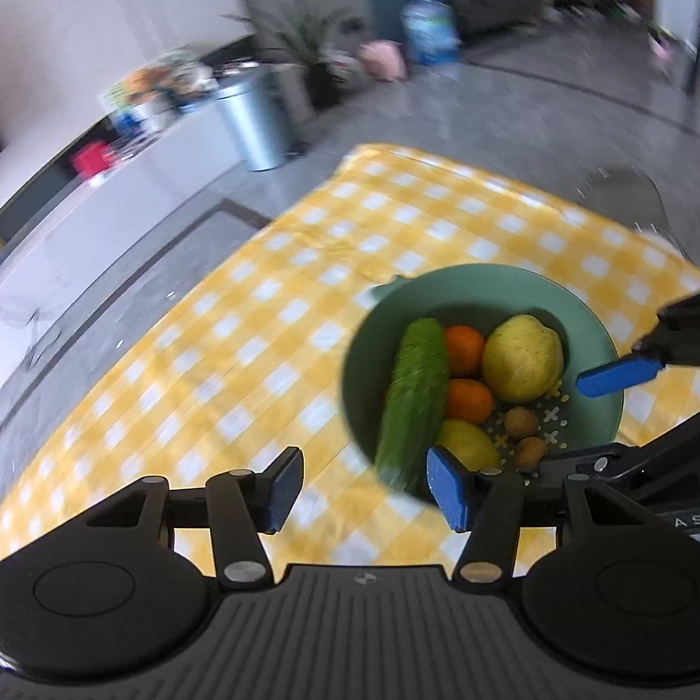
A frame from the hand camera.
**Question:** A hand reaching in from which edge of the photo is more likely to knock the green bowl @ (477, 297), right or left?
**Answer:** right

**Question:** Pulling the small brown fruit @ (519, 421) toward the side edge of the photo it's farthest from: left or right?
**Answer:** left

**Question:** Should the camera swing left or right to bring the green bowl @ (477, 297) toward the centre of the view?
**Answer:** right

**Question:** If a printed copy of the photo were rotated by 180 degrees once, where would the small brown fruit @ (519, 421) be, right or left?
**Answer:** left

